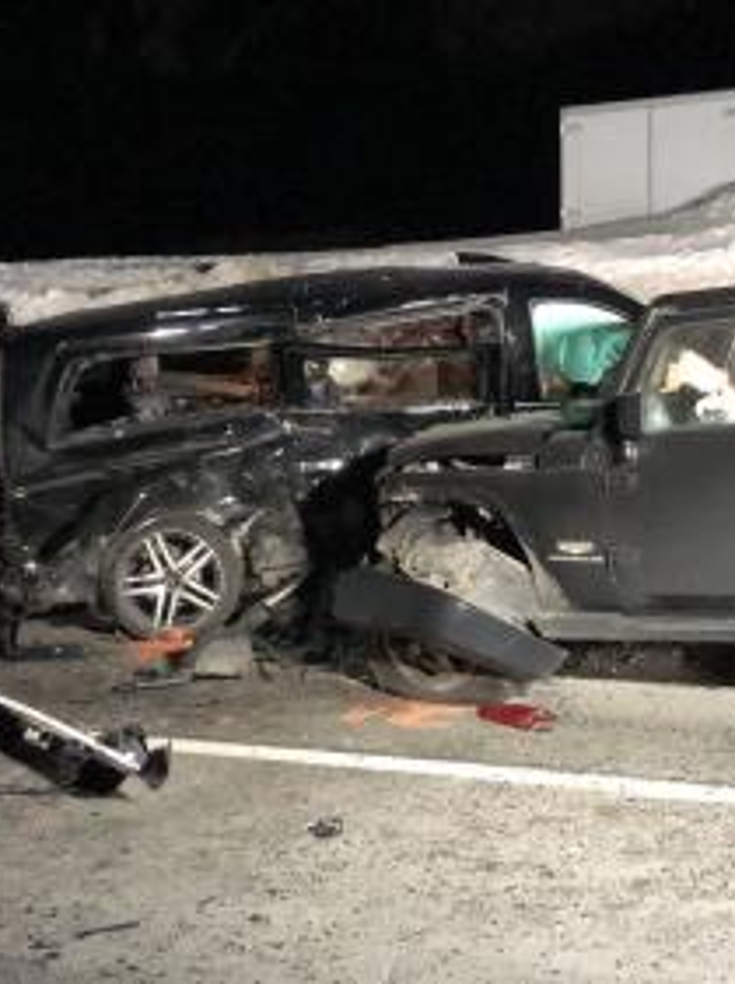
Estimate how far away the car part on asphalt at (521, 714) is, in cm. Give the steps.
Opposite edges: (475, 708), (556, 723)
Actual span ≈ 36.2 cm
Span in pixels = √((556 − 475)² + (723 − 708)²) = 82 px
Focal length ≈ 1620 px
Depth = focal length × actual span ÷ span in pixels = 1620 × 36.2 ÷ 82 = 715.2 cm
